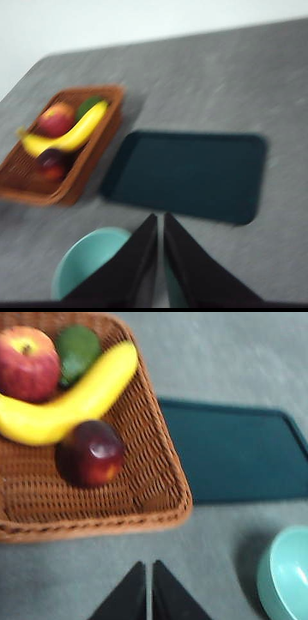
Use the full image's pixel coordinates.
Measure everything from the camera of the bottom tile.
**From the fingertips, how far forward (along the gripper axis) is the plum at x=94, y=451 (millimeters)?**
229 millimeters

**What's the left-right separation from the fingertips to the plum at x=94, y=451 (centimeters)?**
5.1 centimeters to the left

